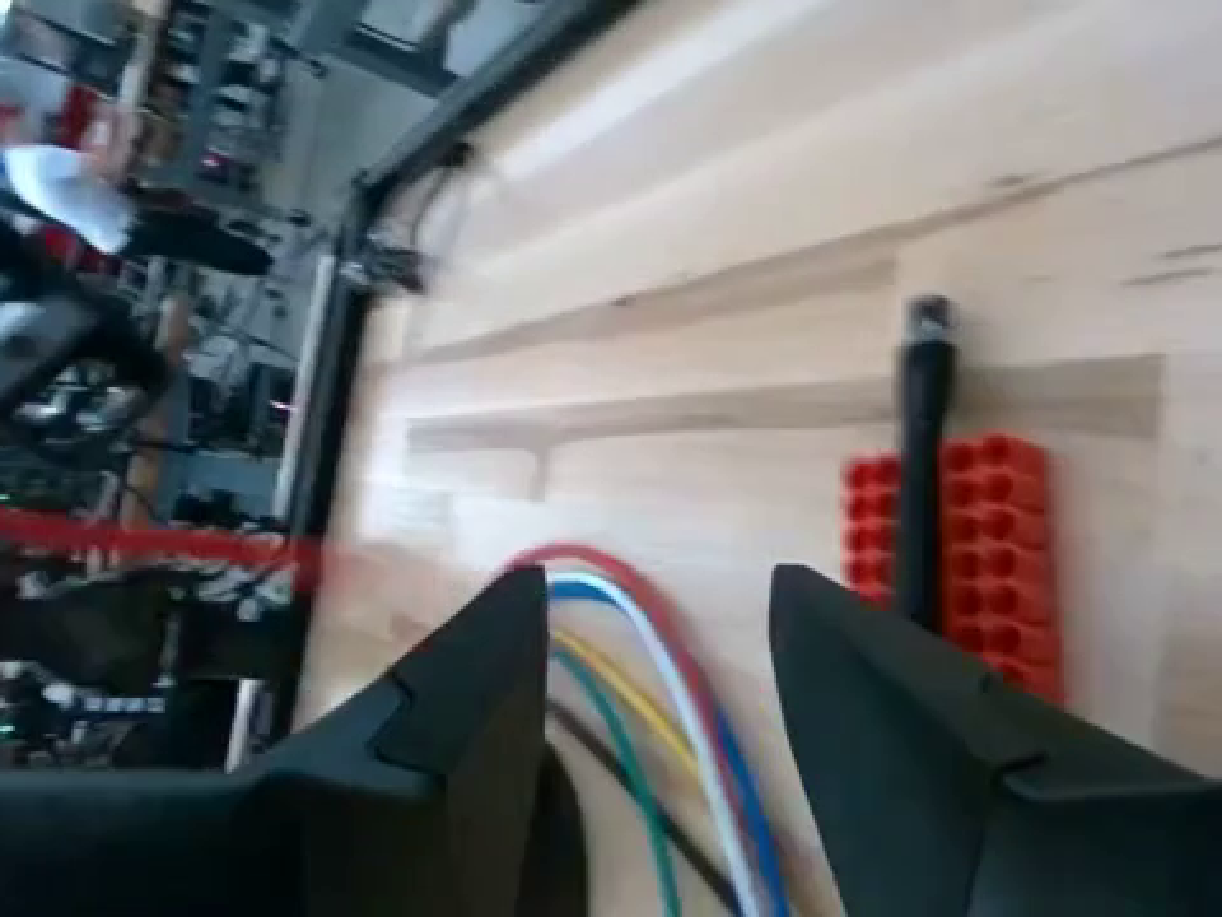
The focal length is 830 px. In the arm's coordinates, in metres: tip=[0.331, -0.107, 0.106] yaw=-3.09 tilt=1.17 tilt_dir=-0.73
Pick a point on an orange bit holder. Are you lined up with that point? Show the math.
Orange bit holder: at (999, 610)
Where the gripper would land if lowered vertically: (1116, 641)
Gap right in the image ≈ -0.015 m
Gap up in the image ≈ 0.007 m
Image right, in the arm's axes = (cos(yaw), sin(yaw)) = (cos(-3.09), sin(-3.09)) = (-0.999, -0.052)
Image up, in the arm's axes = (-sin(yaw), cos(yaw)) = (0.052, -0.999)
Move = gap right × image right + gap up × image up = -0.015 × (-0.999, -0.052) + 0.007 × (0.052, -0.999) = (0.015, -0.006) m
Goal = tip + move = (0.331, -0.107) + (0.015, -0.006) = (0.346, -0.113) m
Length of the move = √(0.015² + (-0.006)²) = 0.016 m
Lined up (within 0.02 m)? 0.016 < 0.02, so yes
